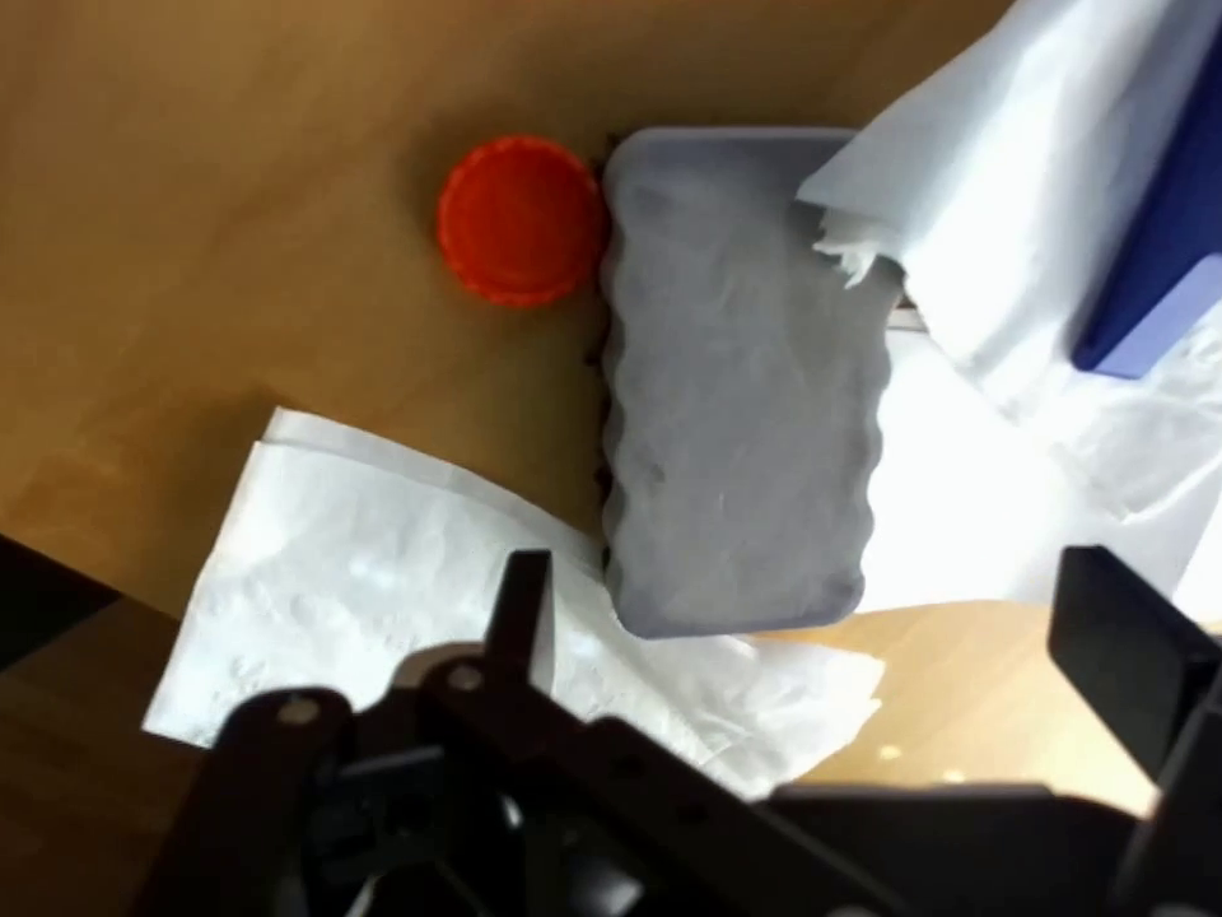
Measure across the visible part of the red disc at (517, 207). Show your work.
True size ≈ 3.2 cm
Opposite edges: (498, 137), (544, 305)
Apparent size = √((544 - 498)² + (305 - 137)²) = 174 px
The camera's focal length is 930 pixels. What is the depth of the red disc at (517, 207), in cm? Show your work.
Depth = focal length · true size / apparent size = 930 · 3.2 / 174 = 17.1 cm
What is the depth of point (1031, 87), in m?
0.159
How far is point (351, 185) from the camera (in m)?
0.172
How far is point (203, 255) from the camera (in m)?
0.174
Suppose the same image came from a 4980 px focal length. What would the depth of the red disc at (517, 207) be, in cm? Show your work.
Depth = focal length · true size / apparent size = 4980 · 3.2 / 174 = 91.6 cm
